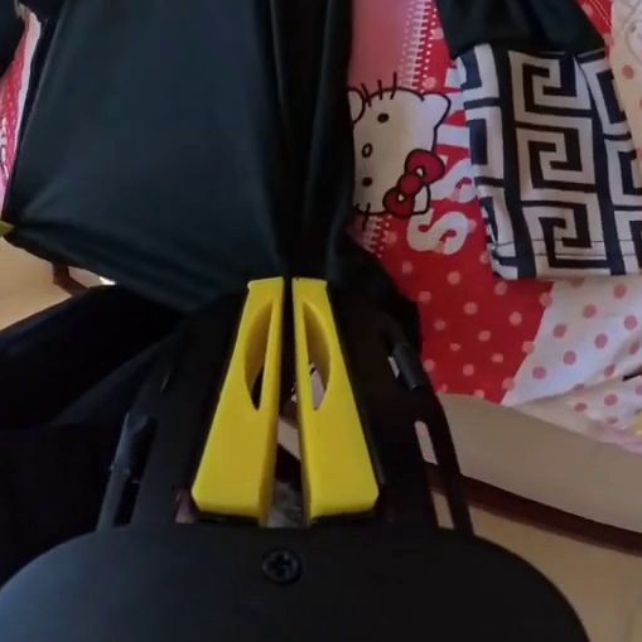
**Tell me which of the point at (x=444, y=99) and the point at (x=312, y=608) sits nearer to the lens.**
It looks like the point at (x=312, y=608) is nearer.

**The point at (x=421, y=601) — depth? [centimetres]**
It's about 4.4 cm away.

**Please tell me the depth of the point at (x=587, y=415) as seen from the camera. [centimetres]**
The camera is 18.4 cm from the point at (x=587, y=415).

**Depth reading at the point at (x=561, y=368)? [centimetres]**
Roughly 18.0 cm.

